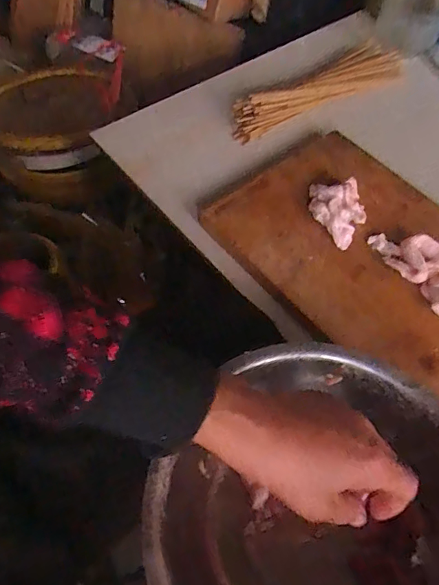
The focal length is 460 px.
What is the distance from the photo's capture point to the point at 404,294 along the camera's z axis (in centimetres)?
41.8

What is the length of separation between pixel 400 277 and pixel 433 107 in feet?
1.000

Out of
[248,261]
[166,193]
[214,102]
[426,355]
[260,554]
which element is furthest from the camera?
[214,102]

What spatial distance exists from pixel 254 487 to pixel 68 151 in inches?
21.91

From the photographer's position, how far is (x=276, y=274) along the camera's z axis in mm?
423

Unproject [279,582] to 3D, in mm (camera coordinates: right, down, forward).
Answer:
(44, 212, 335)

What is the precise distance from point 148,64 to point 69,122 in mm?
181

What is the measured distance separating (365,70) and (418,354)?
38.7cm

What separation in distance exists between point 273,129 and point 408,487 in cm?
40.6

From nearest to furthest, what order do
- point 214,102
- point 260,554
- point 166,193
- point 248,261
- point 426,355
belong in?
point 260,554
point 426,355
point 248,261
point 166,193
point 214,102

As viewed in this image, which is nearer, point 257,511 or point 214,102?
point 257,511

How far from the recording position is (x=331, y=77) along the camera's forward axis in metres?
0.571

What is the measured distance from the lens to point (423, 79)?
59.4cm

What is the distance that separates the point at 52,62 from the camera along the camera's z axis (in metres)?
0.824

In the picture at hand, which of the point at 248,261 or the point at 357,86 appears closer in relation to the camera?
the point at 248,261

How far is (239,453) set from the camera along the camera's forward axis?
26.9cm

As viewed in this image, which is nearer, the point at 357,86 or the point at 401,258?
the point at 401,258

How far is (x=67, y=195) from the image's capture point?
0.770 m

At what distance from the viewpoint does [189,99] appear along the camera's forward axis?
572 millimetres

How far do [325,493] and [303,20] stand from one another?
2.400 ft

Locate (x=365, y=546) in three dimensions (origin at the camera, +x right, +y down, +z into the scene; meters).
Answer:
(0.111, 0.192, 0.346)

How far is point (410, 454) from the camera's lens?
0.358m

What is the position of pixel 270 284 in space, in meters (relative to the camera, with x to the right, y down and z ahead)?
(0.047, -0.007, 0.422)
